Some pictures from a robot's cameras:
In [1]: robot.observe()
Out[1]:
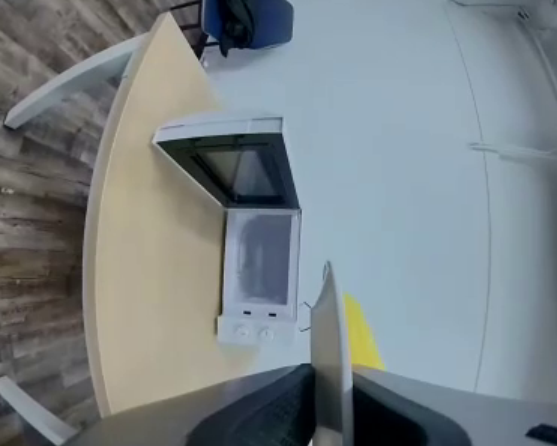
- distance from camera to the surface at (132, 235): 13 inches
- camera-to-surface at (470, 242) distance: 39 inches
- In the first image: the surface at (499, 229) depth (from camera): 38 inches
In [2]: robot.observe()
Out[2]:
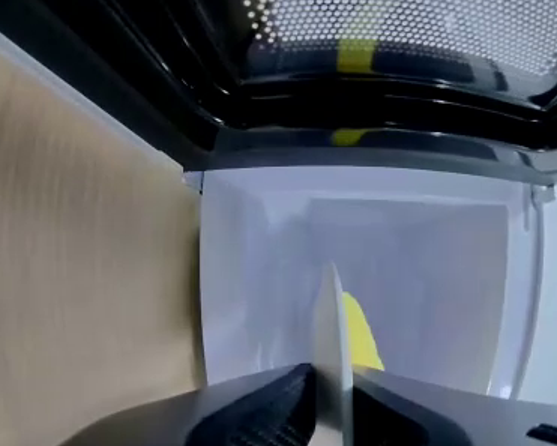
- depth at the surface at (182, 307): 5 inches
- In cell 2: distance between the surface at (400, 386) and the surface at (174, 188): 6 inches
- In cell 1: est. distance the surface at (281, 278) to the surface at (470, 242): 44 inches
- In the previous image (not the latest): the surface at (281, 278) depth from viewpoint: 25 inches
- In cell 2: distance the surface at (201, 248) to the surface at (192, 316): 2 inches
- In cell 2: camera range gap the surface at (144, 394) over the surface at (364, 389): 1 inch
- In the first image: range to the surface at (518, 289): 35 inches
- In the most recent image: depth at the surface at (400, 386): 2 inches
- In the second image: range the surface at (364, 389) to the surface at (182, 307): 4 inches
